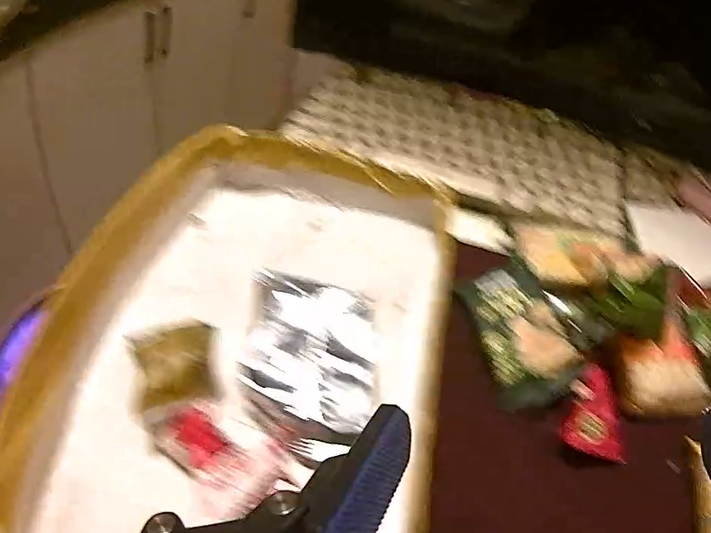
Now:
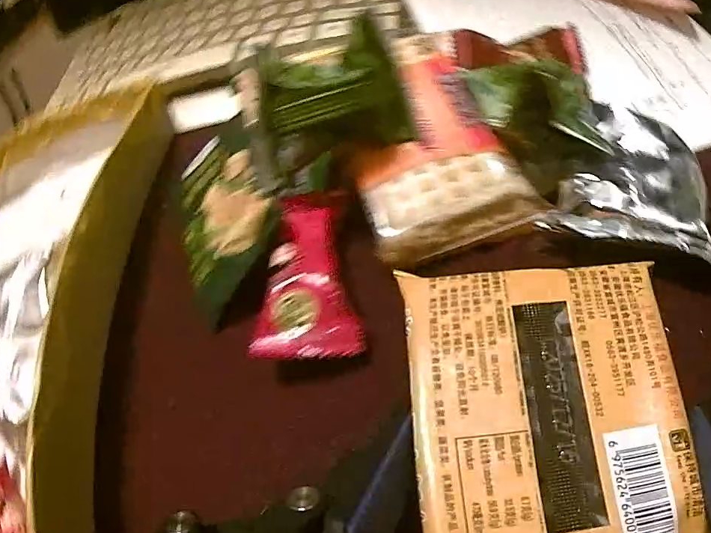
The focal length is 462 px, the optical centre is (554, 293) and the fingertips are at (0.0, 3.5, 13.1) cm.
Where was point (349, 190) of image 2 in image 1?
[606, 355]
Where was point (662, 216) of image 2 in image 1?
out of view
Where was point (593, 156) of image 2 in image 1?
out of view
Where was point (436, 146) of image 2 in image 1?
[665, 348]
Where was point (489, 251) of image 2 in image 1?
[684, 422]
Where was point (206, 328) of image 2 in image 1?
[505, 412]
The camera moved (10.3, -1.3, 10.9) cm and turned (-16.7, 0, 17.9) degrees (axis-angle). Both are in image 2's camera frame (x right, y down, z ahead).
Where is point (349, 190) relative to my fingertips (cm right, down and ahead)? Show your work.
Match in image 1: (606, 355)
Lens distortion: too large to triangulate
Depth ≈ 14.3 cm
Right of the camera ≈ -7.0 cm
Down from the camera ≈ -3.5 cm
From the fingertips = (right, down, depth) - fingertips = (-7.0, -3.5, 14.3) - (0.0, 3.5, 13.1) = (-7.0, -7.0, 1.2) cm
Would the fingertips close on that exact spot? no
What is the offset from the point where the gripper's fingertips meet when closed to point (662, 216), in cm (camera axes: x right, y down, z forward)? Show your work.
Match in image 1: out of view, so can't triangulate
Depth ≈ 15.4 cm
Right of the camera = (x - centre x) × depth / focal length = (662 - 554) × 15.4 / 462 = 3.6 cm
Down from the camera = (y - centre y) × depth / focal length = (216 - 293) × 15.4 / 462 = -2.6 cm
From the fingertips = (right, down, depth) - fingertips = (3.6, -2.6, 15.4) - (0.0, 3.5, 13.1) = (3.6, -6.1, 2.3) cm
Would the fingertips close on that exact spot? no
